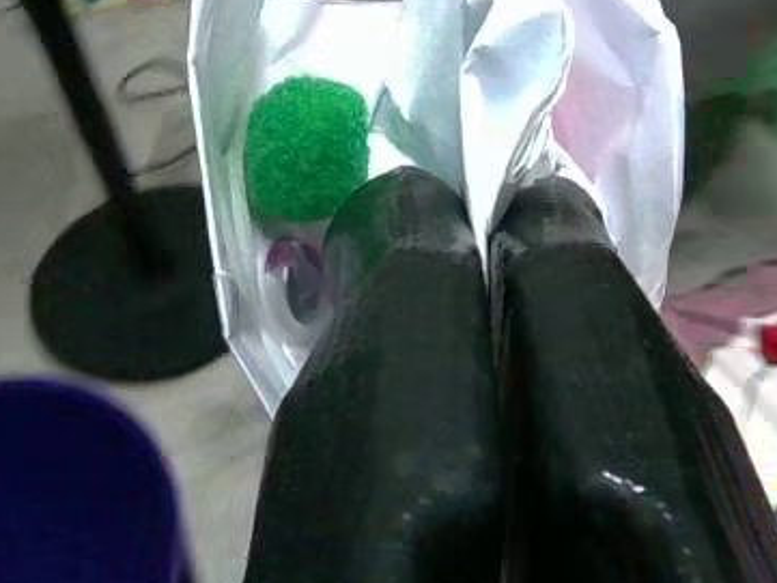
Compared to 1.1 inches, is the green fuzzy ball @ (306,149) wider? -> nope
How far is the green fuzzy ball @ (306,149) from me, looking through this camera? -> Roughly 4.4 inches from the viewpoint.
